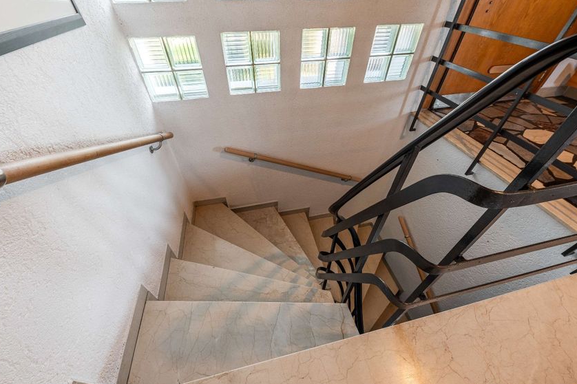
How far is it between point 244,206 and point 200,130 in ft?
3.33

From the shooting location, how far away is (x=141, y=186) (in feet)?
4.43

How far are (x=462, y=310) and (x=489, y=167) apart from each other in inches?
46.0

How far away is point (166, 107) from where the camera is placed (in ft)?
5.76

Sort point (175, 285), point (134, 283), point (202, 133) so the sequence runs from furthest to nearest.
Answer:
point (202, 133) > point (175, 285) > point (134, 283)

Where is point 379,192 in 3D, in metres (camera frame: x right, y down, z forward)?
(1.18, -0.01, 3.11)

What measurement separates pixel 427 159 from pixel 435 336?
5.81 ft

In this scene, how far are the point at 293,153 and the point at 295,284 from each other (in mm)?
1206

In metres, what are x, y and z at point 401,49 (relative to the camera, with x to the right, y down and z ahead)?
(0.88, -1.13, 1.85)

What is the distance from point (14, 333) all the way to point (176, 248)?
4.15 ft

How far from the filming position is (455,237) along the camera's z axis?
204 centimetres

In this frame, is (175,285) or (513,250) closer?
(513,250)

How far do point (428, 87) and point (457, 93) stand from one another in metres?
0.43

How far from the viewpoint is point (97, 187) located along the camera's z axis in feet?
3.05

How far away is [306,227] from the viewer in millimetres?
2937

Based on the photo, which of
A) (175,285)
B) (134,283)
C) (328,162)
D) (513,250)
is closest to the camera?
(513,250)

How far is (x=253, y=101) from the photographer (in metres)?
1.87

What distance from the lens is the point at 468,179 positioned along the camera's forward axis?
1.50 feet

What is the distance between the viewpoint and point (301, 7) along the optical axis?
149 cm

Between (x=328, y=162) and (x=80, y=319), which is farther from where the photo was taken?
(x=328, y=162)

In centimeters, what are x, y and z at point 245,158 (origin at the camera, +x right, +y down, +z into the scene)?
(-41, -32, 226)

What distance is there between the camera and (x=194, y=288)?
5.05 feet

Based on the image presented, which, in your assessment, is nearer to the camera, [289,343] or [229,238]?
[289,343]
